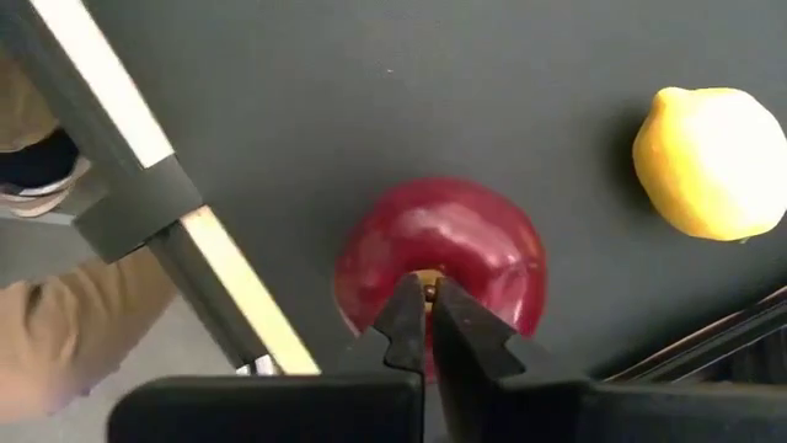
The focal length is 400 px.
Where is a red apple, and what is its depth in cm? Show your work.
Position in the image: (437, 263)
Opposite edges: (342, 254), (545, 256)
Apparent size = √((545 - 342)² + (256 - 254)²) = 203 px
Physical size ≈ 6.2 cm
Distance = focal length · physical size / apparent size = 400 · 6.2 / 203 = 12.2 cm
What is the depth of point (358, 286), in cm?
11.6
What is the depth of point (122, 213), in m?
0.174
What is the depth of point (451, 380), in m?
0.083
